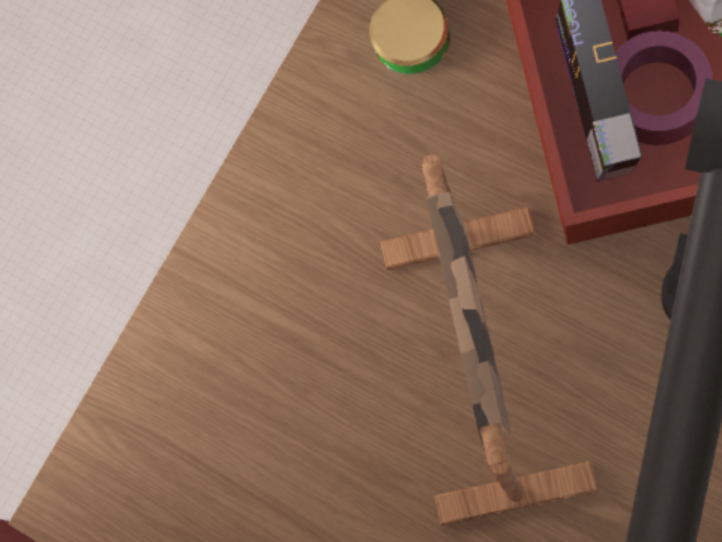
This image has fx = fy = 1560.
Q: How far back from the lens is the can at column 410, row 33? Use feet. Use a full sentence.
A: From the viewpoint of this photo, the can at column 410, row 33 is 5.5ft away.
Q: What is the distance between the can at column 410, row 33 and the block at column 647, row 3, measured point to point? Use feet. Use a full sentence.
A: The actual distance between the can at column 410, row 33 and the block at column 647, row 3 is close to 0.8ft.
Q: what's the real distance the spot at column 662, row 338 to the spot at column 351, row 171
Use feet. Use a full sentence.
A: Taking depth into account, the spot at column 662, row 338 and the spot at column 351, row 171 are 1.2ft apart.
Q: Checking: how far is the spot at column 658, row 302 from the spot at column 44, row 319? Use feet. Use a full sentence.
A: The actual distance between the spot at column 658, row 302 and the spot at column 44, row 319 is close to 4.0ft.
